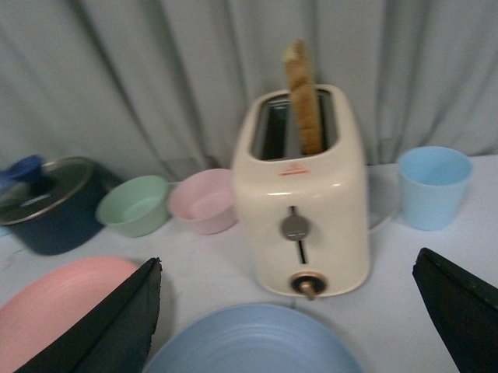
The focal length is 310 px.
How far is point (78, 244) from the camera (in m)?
0.51
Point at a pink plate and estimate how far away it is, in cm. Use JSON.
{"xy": [47, 307], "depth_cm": 41.1}
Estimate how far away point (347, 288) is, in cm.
32.2
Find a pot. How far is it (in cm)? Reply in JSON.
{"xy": [47, 209], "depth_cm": 45.5}
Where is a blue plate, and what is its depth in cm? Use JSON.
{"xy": [247, 338], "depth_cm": 32.2}
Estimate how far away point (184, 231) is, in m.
0.48
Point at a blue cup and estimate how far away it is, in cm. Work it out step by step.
Pixel: (434, 172)
Edges: (433, 146), (440, 228)
Size in pixels = sqrt((440 - 433)**2 + (228 - 146)**2) = 82 px
True size ~ 9.9 cm
Depth = focal length * true size / size in pixels = 310 * 9.9 / 82 = 37.4 cm
